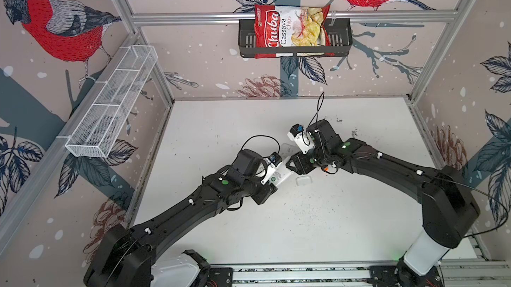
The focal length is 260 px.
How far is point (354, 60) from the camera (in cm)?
114.0
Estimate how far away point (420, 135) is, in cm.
110.3
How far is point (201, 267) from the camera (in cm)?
63.8
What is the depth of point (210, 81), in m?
1.210
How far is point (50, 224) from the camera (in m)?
0.633
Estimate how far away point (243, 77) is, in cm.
118.7
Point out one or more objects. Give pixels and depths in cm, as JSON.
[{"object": "red cassava chips bag", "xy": [276, 26], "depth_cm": 88.5}, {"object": "aluminium mounting rail", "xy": [484, 279], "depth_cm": 75.3}, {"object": "black wire basket", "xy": [341, 36], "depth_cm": 96.0}]
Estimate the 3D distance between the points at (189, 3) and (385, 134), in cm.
93.7
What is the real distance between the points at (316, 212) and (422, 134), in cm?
60.8
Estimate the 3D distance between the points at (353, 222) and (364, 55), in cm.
68.3
